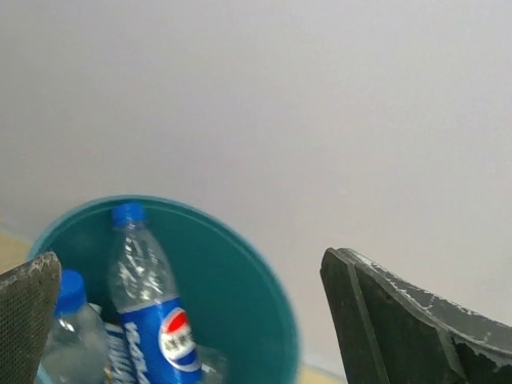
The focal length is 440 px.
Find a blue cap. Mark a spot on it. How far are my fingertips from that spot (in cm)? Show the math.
Where the fingertips would meet: at (199, 256), depth: about 14.8 cm
Blue cap: at (127, 213), depth: about 41.9 cm
Forward = object depth - fingertip depth = 41.9 - 14.8 = 27.1 cm
Right of the fingertips: about -8.3 cm
Down from the fingertips: about 0.4 cm
Straight-line distance = sqrt(forward^2 + right^2 + down^2) = sqrt(27.1^2 + (-8.3)^2 + 0.4^2) = 28.3 cm
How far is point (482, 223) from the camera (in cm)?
56.5
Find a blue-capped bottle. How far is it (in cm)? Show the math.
Pixel: (141, 285)
Edges: (122, 320), (181, 305)
Apparent size = sqrt((181 - 122)^2 + (320 - 305)^2) = 61 px
Actual size: about 5.3 cm
Distance from the camera = focal length * actual size / apparent size = 440 * 5.3 / 61 = 38.2 cm
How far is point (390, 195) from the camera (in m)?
0.564
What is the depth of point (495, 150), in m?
0.513
